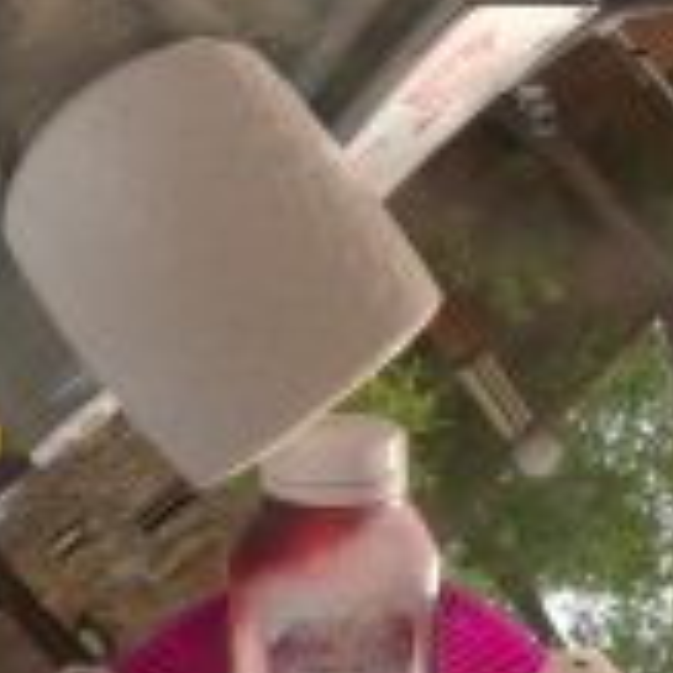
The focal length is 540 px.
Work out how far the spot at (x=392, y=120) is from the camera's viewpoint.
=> About 9.9 in
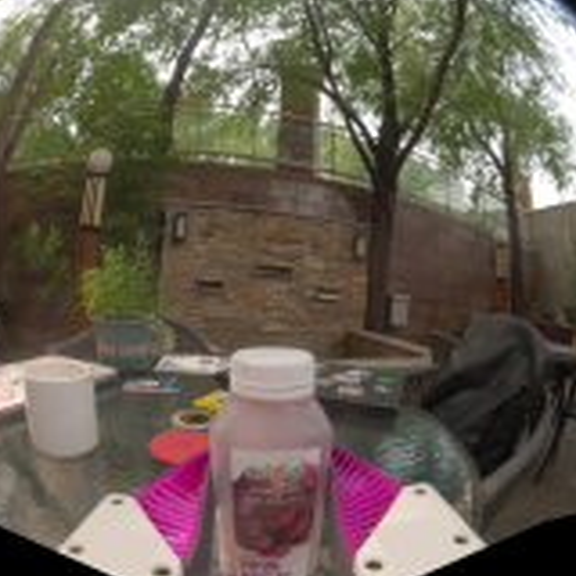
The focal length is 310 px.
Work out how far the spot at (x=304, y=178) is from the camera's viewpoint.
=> About 144.8 in
